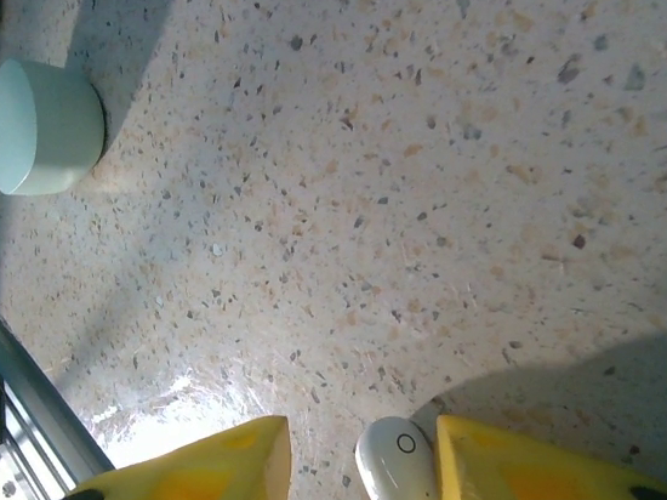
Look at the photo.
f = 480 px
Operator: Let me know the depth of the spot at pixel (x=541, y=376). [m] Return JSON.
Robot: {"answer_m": 0.083}
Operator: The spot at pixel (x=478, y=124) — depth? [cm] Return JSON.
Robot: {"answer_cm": 8.6}
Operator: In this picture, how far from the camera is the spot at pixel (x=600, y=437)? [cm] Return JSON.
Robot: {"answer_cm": 7.8}
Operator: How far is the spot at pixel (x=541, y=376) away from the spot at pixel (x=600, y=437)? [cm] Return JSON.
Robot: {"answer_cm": 1.3}
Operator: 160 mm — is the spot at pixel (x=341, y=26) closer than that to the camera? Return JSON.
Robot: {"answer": true}
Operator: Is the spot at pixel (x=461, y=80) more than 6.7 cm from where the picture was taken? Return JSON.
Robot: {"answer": true}
